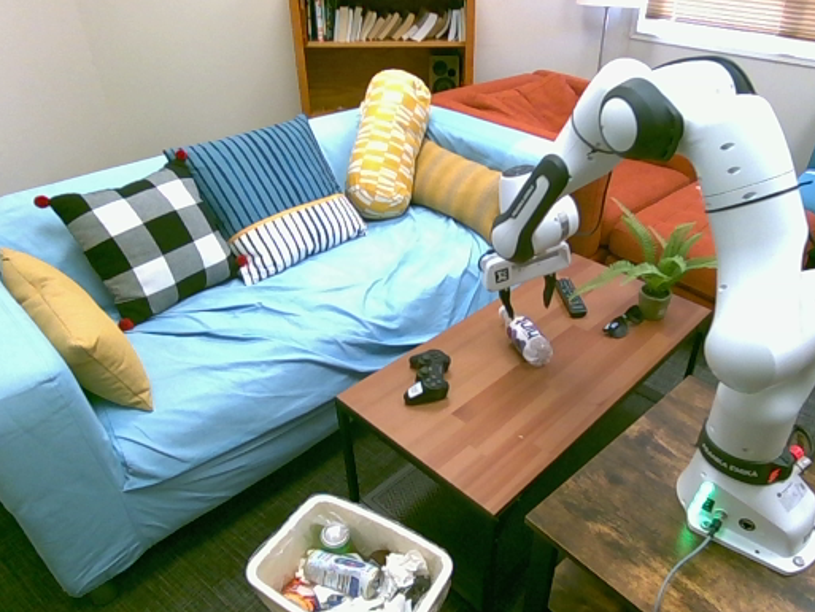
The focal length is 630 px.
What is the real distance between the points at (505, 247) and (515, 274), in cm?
19.9
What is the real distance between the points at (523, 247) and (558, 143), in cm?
19.7
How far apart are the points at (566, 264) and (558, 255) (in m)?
0.033
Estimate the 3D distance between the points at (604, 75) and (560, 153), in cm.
14.0
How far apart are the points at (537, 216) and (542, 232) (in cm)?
8.3
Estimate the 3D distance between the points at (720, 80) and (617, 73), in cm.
14.1
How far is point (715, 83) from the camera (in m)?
0.796
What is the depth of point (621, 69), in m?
0.877
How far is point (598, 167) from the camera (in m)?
0.981
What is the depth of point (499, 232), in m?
1.143
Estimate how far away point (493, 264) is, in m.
1.302
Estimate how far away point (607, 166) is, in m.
0.981
